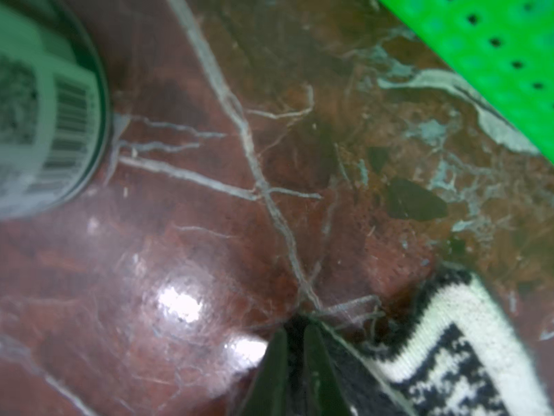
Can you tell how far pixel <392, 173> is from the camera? about 8.6 cm
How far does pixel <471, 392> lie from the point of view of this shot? about 10.2 cm
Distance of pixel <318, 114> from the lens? about 8.2 cm
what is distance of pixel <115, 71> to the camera about 8.1 cm
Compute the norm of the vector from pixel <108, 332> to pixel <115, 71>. about 9.0 cm
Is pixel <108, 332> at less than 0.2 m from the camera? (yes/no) yes
